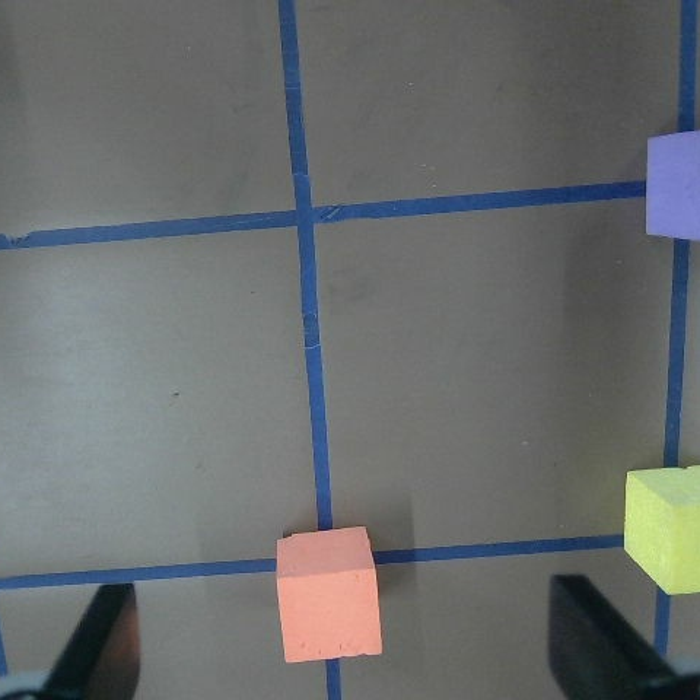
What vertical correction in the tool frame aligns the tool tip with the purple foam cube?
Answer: up: 13 cm
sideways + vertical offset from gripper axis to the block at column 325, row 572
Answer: right: 1 cm, then down: 10 cm
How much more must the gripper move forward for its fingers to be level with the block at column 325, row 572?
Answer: approximately 25 cm
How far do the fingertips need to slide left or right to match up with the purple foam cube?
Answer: right: 21 cm
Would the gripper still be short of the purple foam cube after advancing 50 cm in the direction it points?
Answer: no
